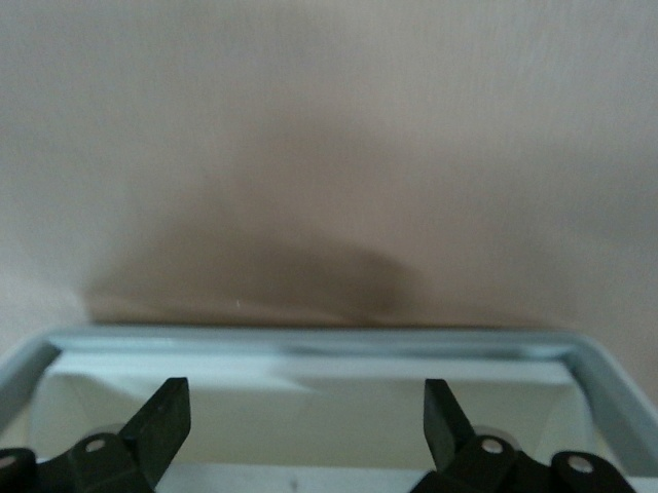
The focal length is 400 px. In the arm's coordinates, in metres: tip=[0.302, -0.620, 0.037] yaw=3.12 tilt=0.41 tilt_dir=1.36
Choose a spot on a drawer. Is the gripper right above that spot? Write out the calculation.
Drawer: pixel (307, 354)
Going straight down, the gripper lands at: (315, 350)
Gap right in the picture ≈ -0.004 m
Gap up in the picture ≈ -0.002 m
Picture right, in the arm's axes = (cos(yaw), sin(yaw)) = (cos(3.12), sin(3.12)) = (-1.000, 0.022)
Picture up, in the arm's axes = (-sin(yaw), cos(yaw)) = (-0.022, -1.000)
Move = gap right · picture right + gap up · picture up = -0.004 · (-1.000, 0.022) + (-0.002) · (-0.022, -1.000) = (0.004, 0.002) m
Goal = tip + move = (0.302, -0.620) + (0.004, 0.002) = (0.306, -0.618) m
Distance to move = √(0.004² + 0.002²) = 0.004 m
Lined up (within 0.02 m)? 0.004 < 0.02, so yes
